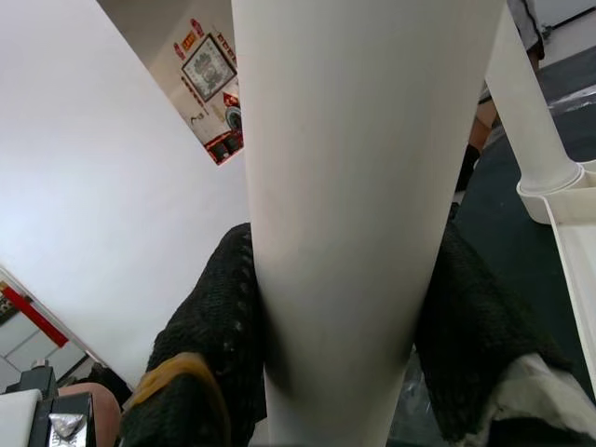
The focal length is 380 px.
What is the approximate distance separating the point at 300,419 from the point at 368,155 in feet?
0.191

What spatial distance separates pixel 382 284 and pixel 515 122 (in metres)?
0.356

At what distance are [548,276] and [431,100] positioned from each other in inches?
12.89

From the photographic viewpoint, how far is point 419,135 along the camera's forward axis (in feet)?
0.176

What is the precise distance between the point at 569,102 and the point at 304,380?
2.116 ft

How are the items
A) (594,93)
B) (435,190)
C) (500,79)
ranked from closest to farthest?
(435,190)
(500,79)
(594,93)

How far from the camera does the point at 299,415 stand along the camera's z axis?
0.258 feet

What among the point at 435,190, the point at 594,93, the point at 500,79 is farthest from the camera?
the point at 594,93

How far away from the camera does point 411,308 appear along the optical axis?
67 mm

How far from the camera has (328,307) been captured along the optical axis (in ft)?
0.204

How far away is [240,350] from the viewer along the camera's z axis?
5.8 cm

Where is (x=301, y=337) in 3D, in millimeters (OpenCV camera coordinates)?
(1, 21, 67)

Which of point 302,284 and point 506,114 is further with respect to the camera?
point 506,114

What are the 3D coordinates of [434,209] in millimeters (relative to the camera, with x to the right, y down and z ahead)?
(22, -2, 59)

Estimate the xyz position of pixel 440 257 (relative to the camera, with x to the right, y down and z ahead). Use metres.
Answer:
(0.027, 0.007, 0.071)

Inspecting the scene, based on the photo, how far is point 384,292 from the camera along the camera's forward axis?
2.42 inches

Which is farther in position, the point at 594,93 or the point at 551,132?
the point at 594,93

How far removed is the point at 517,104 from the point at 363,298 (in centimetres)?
35.1

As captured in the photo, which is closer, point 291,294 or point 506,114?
point 291,294

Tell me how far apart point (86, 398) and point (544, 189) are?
15.08 inches

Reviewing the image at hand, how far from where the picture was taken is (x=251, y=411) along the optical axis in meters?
0.062

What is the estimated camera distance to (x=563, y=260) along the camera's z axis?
0.930 ft

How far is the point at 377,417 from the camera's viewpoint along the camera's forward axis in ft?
0.267
